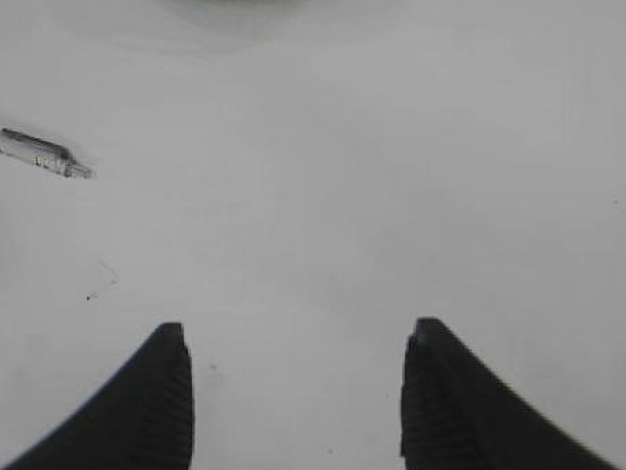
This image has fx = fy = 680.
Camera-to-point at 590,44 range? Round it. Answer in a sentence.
The z-distance from the camera to the point at 590,44 is 38 cm.
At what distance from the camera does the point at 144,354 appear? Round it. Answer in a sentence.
The camera is separated from the point at 144,354 by 10 cm.
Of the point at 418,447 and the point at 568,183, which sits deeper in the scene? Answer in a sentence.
From the camera's viewpoint, the farther of the point at 418,447 and the point at 568,183 is the point at 568,183.
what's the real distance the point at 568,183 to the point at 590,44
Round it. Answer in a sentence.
The segment joining the point at 568,183 and the point at 590,44 has a length of 8 cm.
